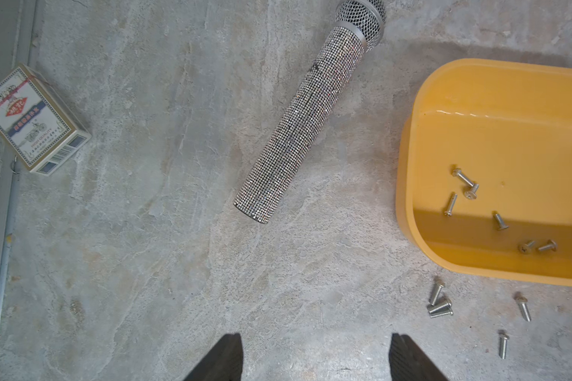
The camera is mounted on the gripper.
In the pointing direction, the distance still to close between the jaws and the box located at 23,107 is 19.7 cm.
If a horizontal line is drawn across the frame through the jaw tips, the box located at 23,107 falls above it.
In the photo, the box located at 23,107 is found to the left of the gripper.
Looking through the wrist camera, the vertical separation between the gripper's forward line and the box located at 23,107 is 5.0 cm up.
